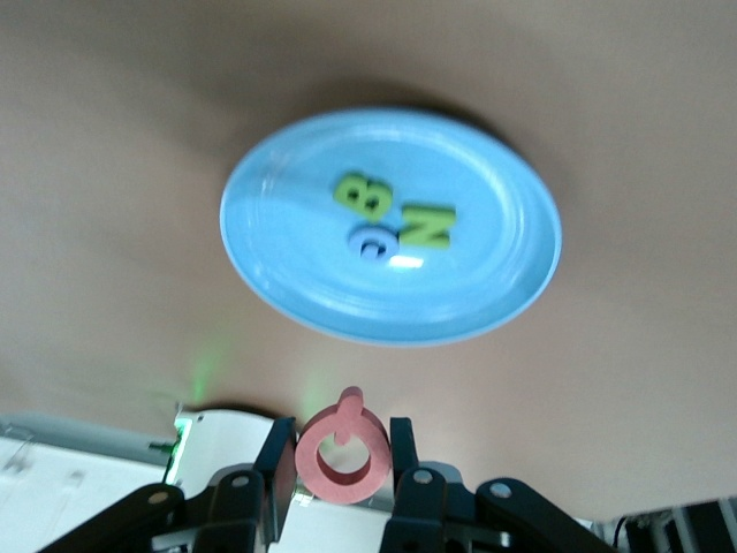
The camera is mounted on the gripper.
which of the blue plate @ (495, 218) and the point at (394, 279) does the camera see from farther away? The point at (394, 279)
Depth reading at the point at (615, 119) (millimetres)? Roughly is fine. 207 millimeters
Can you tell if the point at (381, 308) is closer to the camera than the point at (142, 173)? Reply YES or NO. NO
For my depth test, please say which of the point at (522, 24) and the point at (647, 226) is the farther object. The point at (647, 226)
